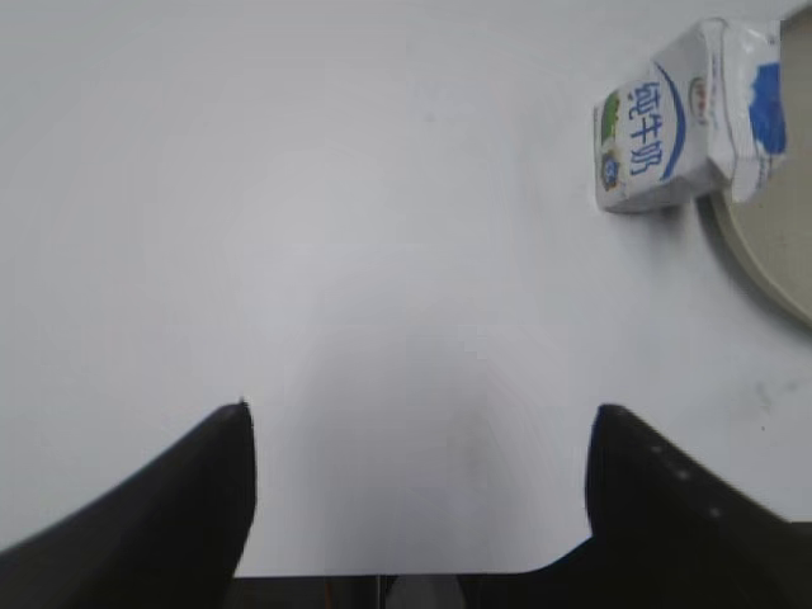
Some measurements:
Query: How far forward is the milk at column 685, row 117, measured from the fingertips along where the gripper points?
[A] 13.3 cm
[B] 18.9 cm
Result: B
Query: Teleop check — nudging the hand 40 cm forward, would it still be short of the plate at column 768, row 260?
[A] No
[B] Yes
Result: A
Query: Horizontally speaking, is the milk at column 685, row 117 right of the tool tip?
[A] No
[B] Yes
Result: B
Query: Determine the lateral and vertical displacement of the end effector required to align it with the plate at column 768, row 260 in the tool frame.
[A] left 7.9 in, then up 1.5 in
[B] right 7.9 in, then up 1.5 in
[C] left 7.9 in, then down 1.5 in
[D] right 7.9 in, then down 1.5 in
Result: D
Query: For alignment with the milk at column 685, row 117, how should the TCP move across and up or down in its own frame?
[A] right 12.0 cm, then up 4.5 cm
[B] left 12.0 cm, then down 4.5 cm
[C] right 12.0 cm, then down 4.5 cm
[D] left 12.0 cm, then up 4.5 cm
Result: A
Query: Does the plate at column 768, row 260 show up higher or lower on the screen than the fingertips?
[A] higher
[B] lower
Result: A
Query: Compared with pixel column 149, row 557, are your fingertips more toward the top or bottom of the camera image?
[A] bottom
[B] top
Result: B
